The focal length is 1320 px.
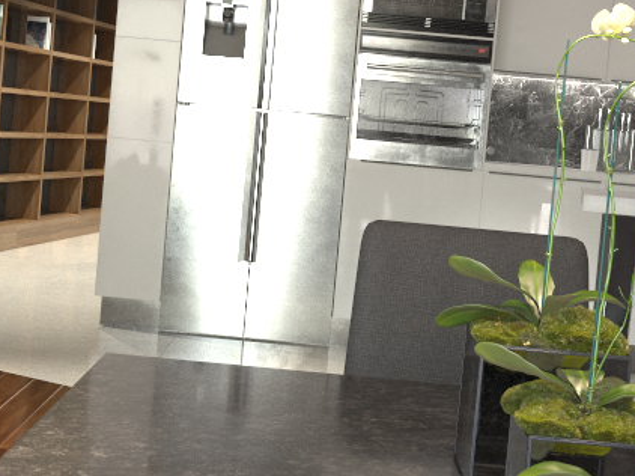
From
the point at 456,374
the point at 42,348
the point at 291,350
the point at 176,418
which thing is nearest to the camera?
the point at 176,418

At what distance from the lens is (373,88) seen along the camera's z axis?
6.63 meters

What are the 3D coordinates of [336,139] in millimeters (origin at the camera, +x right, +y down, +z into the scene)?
(94, -497, 6649)

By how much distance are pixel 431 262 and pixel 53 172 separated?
348 inches

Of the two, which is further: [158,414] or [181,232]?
[181,232]

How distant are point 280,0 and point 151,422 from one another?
526 cm

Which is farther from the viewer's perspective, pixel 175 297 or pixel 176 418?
pixel 175 297

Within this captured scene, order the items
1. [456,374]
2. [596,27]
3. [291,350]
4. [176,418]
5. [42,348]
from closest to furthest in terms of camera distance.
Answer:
[596,27] < [176,418] < [456,374] < [42,348] < [291,350]

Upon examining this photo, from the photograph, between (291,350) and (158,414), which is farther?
(291,350)

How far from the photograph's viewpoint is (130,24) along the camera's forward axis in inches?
260

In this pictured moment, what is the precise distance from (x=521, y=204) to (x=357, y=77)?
1.04m

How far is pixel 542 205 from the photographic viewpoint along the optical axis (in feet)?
21.8

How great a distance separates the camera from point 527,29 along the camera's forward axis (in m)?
6.83

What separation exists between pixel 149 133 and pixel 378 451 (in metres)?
5.31

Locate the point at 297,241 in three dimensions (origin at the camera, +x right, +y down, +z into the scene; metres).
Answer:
(-0.10, 0.02, 6.68)

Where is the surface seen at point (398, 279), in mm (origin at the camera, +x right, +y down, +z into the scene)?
(130, 67, 2153)

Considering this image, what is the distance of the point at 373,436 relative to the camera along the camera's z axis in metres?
1.54

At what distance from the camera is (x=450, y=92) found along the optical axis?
6.62 metres

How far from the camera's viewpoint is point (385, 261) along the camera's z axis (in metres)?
2.16

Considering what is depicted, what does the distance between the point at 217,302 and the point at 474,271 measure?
5395mm

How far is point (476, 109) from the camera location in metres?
6.63

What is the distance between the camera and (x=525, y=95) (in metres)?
7.19

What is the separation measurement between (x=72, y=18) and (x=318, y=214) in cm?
462
